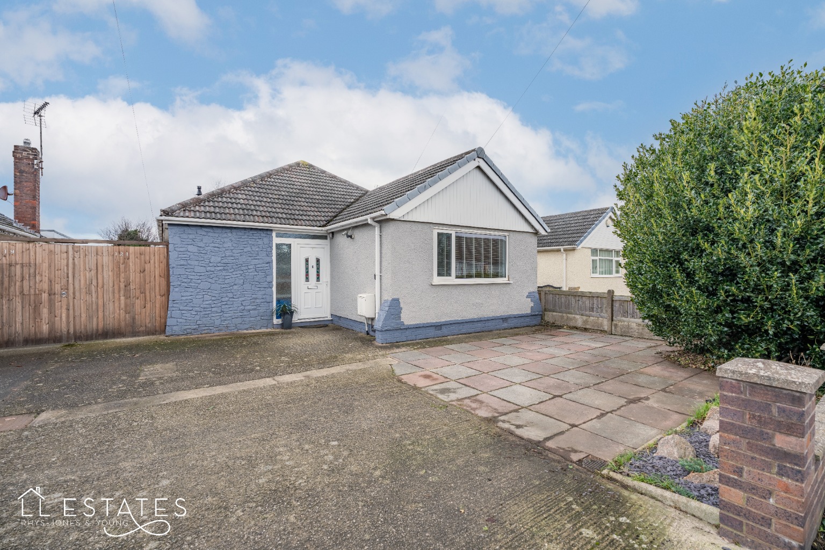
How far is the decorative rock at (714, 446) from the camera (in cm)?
310.4
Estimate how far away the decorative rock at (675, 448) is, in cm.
311.7
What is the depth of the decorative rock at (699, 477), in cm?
270.3
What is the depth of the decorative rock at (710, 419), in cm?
359.2
